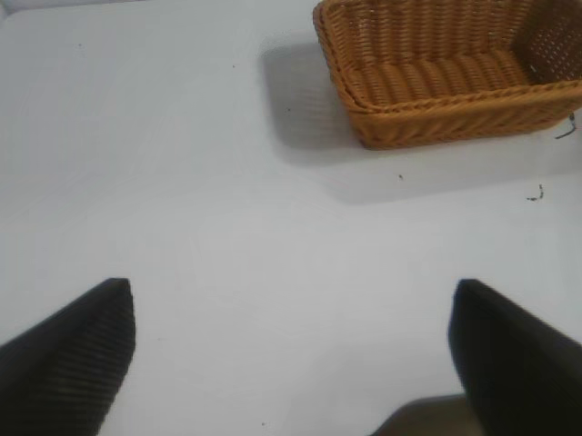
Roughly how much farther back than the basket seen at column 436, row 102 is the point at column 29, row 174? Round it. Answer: 6 cm
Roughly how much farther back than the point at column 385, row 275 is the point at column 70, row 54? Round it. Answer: 17 cm
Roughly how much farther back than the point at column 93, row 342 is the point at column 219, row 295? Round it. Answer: 26 cm
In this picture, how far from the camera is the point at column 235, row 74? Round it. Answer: 52 cm
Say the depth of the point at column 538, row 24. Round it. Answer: 50 cm
